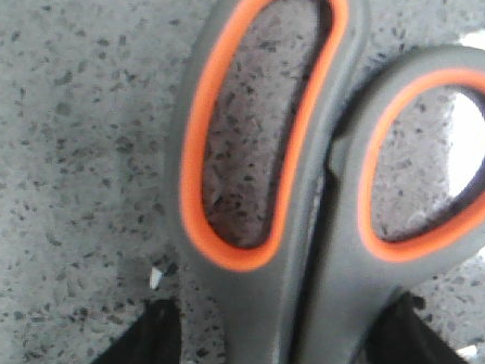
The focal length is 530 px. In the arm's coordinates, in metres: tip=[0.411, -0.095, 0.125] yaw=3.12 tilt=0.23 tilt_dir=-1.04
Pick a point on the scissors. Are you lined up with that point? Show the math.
Scissors: pixel (331, 266)
Going straight down, the gripper lands at: (283, 331)
Gap right in the picture ≈ 0.011 m
Gap up in the picture ≈ 0.015 m
Picture right, in the arm's axes = (cos(yaw), sin(yaw)) = (cos(3.12), sin(3.12)) = (-1.000, 0.022)
Picture up, in the arm's axes = (-sin(yaw), cos(yaw)) = (-0.022, -1.000)
Move = gap right × picture right + gap up × picture up = 0.011 × (-1.000, 0.022) + 0.015 × (-0.022, -1.000) = (-0.011, -0.015) m
Goal = tip + move = (0.411, -0.095) + (-0.011, -0.015) = (0.400, -0.110) m
Distance to move = √((-0.011)² + (-0.015)²) = 0.019 m
Lined up (within 0.02 m)? 0.019 < 0.02, so yes
